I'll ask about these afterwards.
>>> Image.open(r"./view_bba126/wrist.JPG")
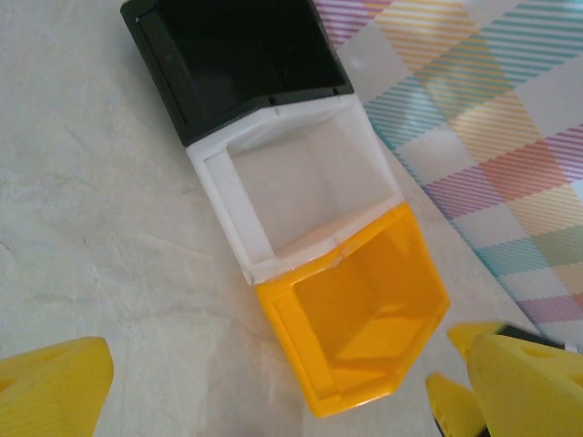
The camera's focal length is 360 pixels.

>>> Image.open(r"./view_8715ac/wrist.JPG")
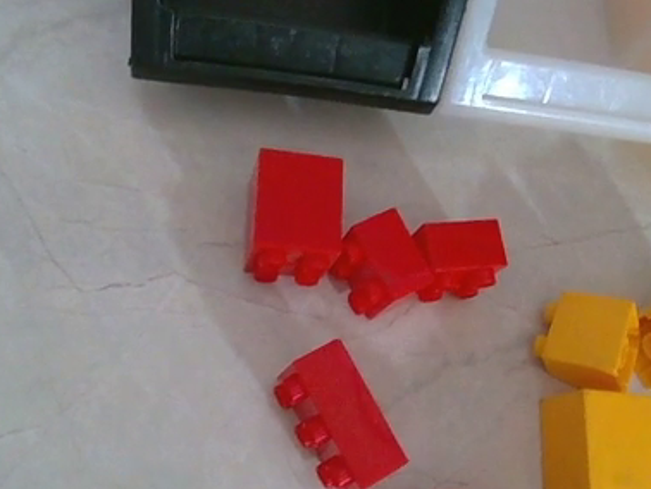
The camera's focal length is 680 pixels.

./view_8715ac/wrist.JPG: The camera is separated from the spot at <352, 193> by 28.7 centimetres.
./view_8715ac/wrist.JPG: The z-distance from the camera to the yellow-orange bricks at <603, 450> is 24.0 centimetres.
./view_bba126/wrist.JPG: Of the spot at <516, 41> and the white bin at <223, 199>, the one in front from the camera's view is the white bin at <223, 199>.
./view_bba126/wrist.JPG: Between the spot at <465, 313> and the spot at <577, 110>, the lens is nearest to the spot at <577, 110>.
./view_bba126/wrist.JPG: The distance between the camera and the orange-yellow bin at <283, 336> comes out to 28.4 centimetres.
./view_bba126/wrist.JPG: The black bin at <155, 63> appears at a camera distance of 27.8 centimetres.
